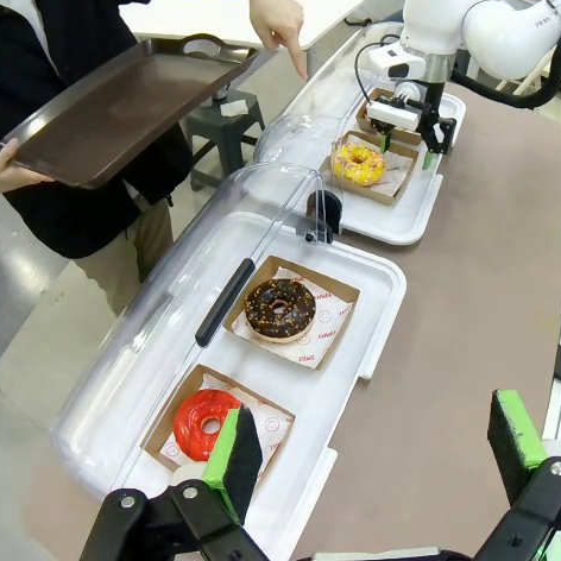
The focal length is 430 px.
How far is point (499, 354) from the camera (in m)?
0.572
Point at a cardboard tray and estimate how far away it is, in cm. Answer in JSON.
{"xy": [350, 294], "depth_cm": 59.2}
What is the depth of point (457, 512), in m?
0.453
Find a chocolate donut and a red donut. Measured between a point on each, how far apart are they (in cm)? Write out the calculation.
Chocolate donut: pixel (281, 308), depth ~ 56.5 cm
Red donut: pixel (207, 405), depth ~ 48.3 cm
Gap across the image ~ 13.8 cm
Depth gap = 56.5 - 48.3 = 8.2 cm
Straight-line distance = sqrt(gap across the image**2 + depth gap**2) = sqrt(13.8**2 + 8.2**2) = 16.1 cm
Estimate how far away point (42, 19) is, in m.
0.419
